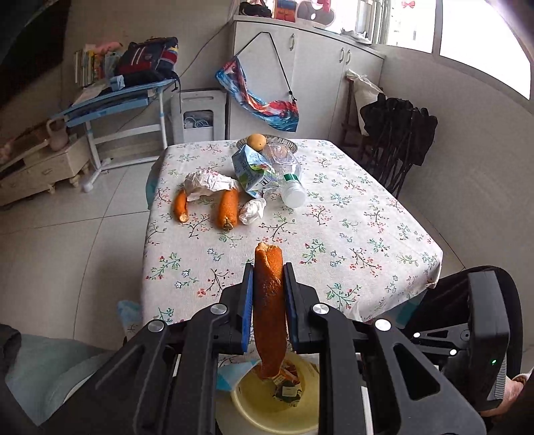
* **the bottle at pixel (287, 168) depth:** 14 inches
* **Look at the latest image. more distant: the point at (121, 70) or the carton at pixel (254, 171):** the point at (121, 70)
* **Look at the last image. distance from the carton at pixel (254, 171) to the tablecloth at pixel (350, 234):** 7 inches
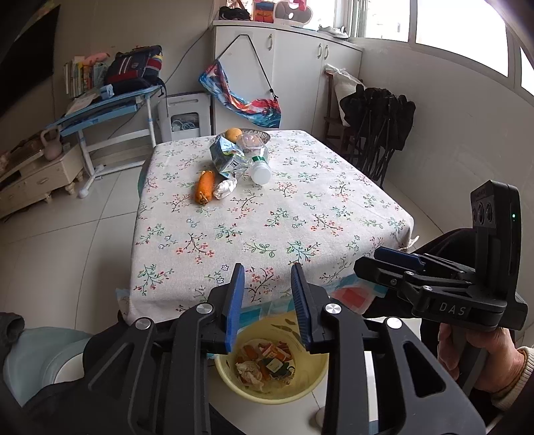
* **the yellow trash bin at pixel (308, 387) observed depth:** 10 inches
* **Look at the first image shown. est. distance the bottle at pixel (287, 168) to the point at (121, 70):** 42 inches
